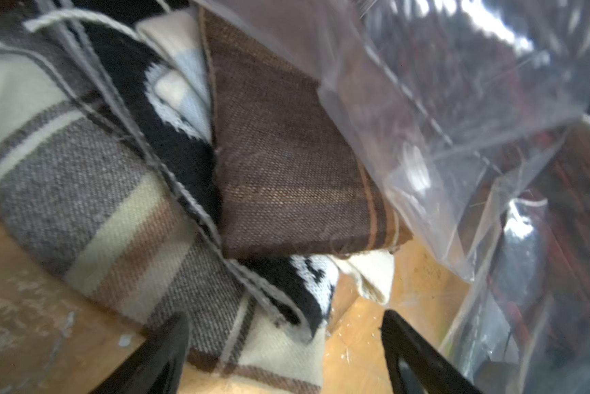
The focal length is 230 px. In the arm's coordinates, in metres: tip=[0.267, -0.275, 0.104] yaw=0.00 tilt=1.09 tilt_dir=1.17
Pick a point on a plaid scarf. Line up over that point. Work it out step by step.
Plaid scarf: pixel (93, 204)
Spot straight below the gripper: (221, 320)
Error right in the image: about -0.076 m
Error up in the image: about 0.049 m
Image right, in the arm's axes = (cos(yaw), sin(yaw)) = (cos(0.00), sin(0.00)) = (1.000, 0.000)
Image up, in the arm's axes = (-sin(yaw), cos(yaw)) = (0.000, 1.000)
Move = error right * image right + error up * image up = -0.076 * (1.000, 0.000) + 0.049 * (0.000, 1.000) = (-0.076, 0.049) m
Goal = tip + move = (0.267, -0.275) + (-0.076, 0.049) = (0.191, -0.226) m
Distance to move = sqrt((-0.076)^2 + 0.049^2) = 0.090 m
Lined up before moving (within 0.02 m)? 0.090 >= 0.02, so no
